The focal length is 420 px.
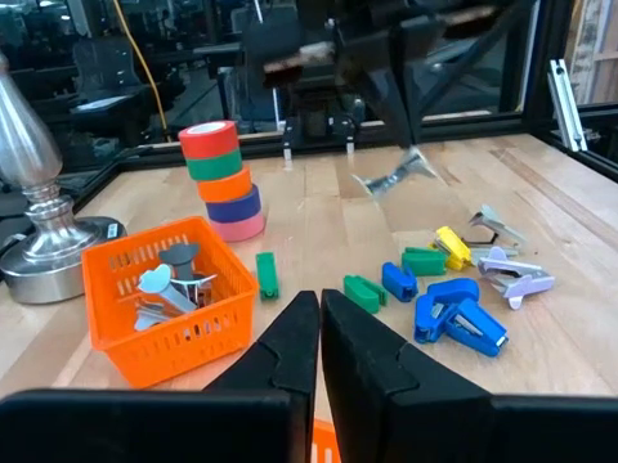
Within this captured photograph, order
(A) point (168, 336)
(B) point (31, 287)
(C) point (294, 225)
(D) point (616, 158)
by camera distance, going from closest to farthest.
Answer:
(A) point (168, 336) → (B) point (31, 287) → (C) point (294, 225) → (D) point (616, 158)

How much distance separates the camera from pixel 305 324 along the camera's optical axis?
82 millimetres

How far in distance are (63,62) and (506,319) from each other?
3566 millimetres

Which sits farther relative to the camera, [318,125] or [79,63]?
[79,63]

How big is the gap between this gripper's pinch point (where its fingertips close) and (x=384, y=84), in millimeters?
223

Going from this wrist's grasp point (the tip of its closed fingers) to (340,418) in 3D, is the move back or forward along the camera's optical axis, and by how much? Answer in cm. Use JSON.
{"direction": "back", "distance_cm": 2.5}

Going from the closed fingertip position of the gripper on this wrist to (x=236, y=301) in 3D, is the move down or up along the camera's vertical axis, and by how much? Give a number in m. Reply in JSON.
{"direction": "down", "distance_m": 0.026}

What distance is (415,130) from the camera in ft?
0.977

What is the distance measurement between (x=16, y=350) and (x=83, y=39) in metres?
2.906

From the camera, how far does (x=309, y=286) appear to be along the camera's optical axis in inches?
14.74

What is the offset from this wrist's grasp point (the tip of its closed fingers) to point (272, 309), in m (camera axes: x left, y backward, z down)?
(0.033, -0.240, 0.045)

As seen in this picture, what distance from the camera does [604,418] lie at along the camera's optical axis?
36 millimetres

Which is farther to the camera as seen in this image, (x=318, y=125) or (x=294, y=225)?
(x=318, y=125)

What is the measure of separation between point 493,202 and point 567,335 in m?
0.222

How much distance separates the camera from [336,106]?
0.708 metres

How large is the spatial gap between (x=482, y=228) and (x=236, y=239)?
0.849ft

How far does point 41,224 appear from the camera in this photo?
391mm

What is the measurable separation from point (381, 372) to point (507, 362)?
25.6 cm

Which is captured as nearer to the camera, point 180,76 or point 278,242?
point 278,242

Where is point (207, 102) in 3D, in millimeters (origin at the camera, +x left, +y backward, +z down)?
(777, -3139, -988)

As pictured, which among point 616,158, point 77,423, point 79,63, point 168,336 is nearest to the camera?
point 77,423

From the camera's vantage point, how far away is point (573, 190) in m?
0.501

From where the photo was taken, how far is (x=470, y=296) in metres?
0.312

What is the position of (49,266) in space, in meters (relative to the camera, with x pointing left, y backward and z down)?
(0.246, -0.374, 0.033)

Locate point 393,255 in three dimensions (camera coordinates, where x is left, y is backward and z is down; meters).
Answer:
(-0.080, -0.411, 0.023)

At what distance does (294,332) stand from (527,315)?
29.6 centimetres

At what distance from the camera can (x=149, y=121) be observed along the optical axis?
2.346 metres
